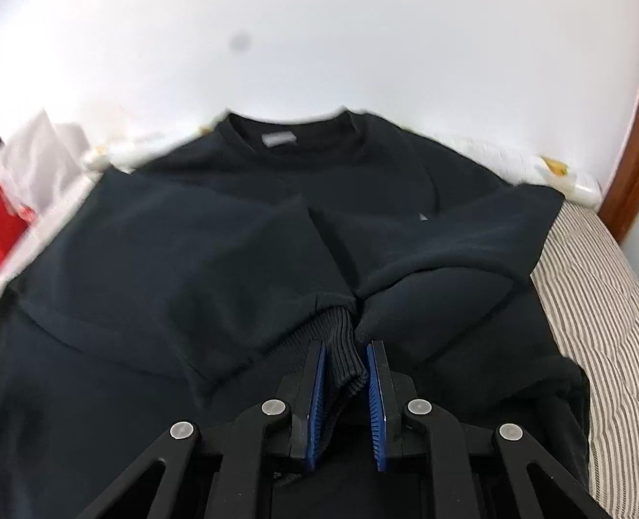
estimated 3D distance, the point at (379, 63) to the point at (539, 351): 36 cm
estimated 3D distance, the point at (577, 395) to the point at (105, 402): 30 cm
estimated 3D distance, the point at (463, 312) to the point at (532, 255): 8 cm
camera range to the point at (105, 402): 14 cm
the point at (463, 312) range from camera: 15 cm
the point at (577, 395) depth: 12 cm
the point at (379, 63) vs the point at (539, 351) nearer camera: The point at (539, 351)
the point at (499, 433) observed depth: 6 cm
